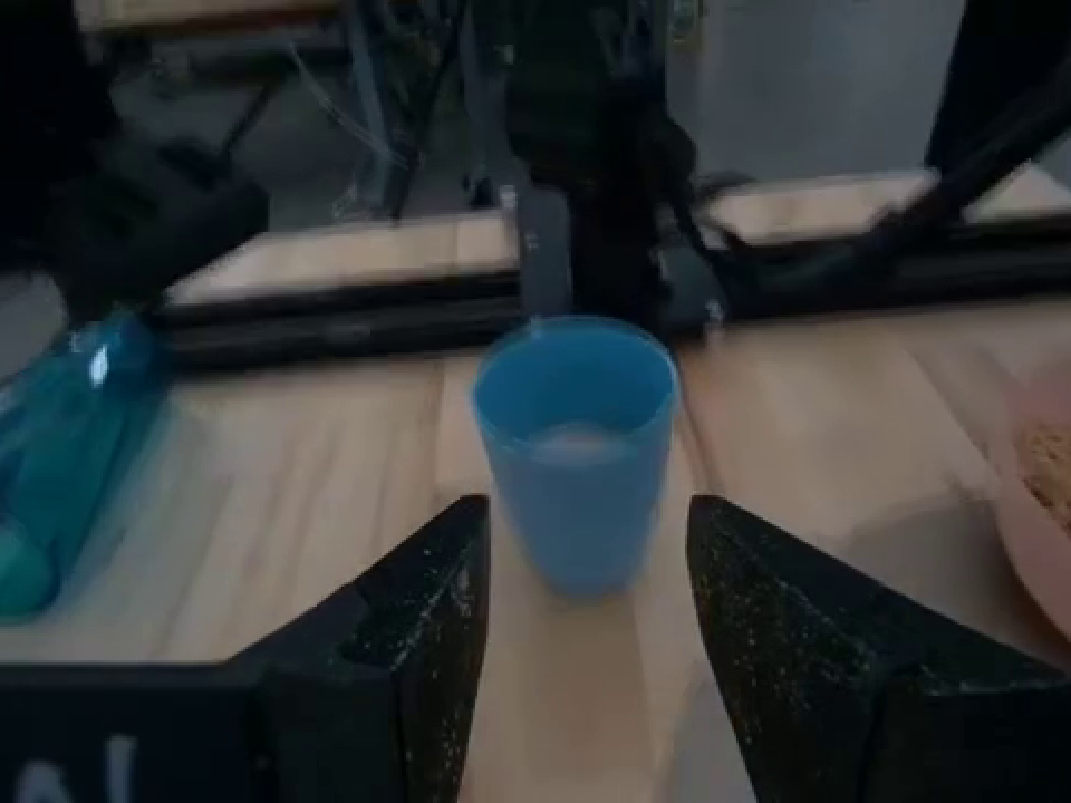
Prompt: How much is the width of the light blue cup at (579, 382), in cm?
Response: about 6.6 centimetres

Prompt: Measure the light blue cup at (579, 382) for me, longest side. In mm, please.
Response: about 103 millimetres

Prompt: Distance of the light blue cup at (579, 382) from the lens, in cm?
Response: about 29.2 centimetres

